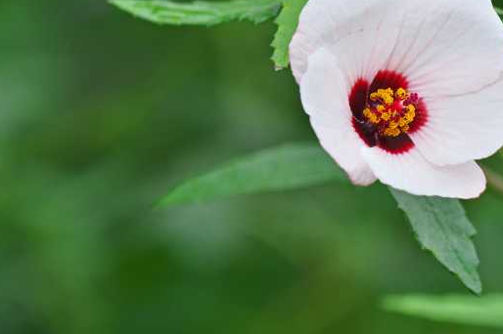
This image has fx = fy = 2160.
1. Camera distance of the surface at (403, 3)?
It's roughly 43 centimetres from the lens.
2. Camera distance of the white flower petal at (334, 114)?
It's roughly 42 centimetres from the lens.
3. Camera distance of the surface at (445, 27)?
It's roughly 43 centimetres from the lens.
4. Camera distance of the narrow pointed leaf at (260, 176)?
It's roughly 45 centimetres from the lens.
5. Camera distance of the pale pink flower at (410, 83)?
It's roughly 45 centimetres from the lens.
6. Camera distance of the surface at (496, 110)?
It's roughly 44 centimetres from the lens.
